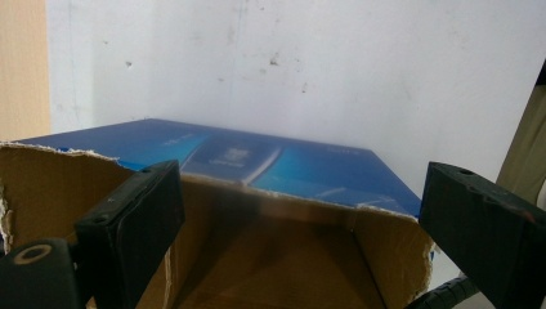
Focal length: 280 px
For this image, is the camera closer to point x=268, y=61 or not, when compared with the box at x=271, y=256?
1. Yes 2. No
2

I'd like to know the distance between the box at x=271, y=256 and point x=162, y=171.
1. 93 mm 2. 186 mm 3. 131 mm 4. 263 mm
2

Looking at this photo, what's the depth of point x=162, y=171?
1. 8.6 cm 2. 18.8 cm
1

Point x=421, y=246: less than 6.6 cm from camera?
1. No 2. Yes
1

